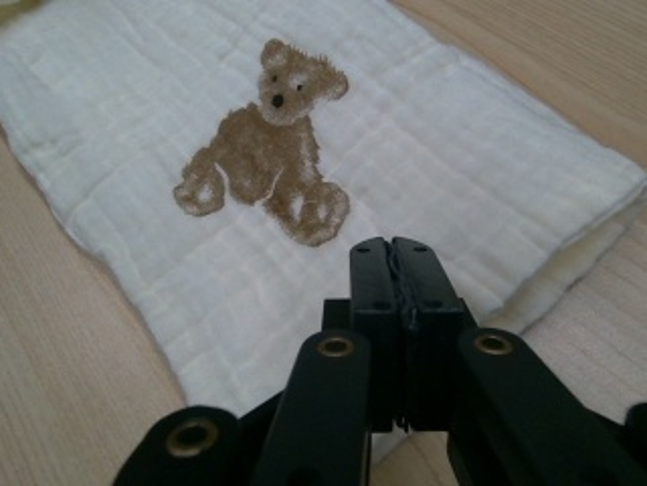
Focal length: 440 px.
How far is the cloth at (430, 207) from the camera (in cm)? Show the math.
True size ≈ 20.3 cm
Opposite edges: (53, 207), (641, 207)
Size in pixels = 641 − 53 = 588 px
Depth = focal length × true size ÷ size in pixels = 440 × 20.3 ÷ 588 = 15.2 cm
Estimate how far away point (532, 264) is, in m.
0.128
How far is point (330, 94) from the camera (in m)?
0.169
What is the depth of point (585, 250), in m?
0.134
